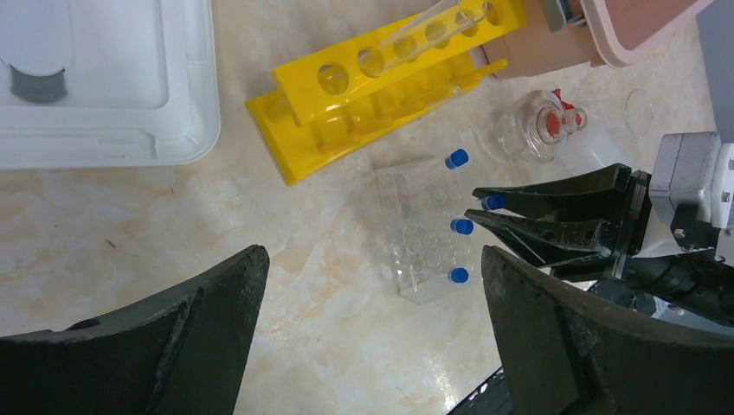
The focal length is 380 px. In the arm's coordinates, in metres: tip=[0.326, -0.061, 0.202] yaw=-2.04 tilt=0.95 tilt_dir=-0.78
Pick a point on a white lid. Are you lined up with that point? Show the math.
White lid: at (133, 117)
Where the gripper would land, going straight down: (286, 233)
Offset right in the picture ≈ -0.113 m
Offset up in the picture ≈ 0.086 m
Picture right, in the arm's axes = (cos(yaw), sin(yaw)) = (cos(-2.04), sin(-2.04)) = (-0.452, -0.892)
Picture up, in the arm's axes = (-sin(yaw), cos(yaw)) = (0.892, -0.452)
Move = offset right · picture right + offset up · picture up = -0.113 · (-0.452, -0.892) + 0.086 · (0.892, -0.452) = (0.128, 0.062) m
New position = tip + move = (0.326, -0.061) + (0.128, 0.062) = (0.454, 0.001) m
Length of the move = √(0.128² + 0.062²) = 0.142 m
Lined up (within 0.02 m)? 0.142 ≥ 0.02, so no
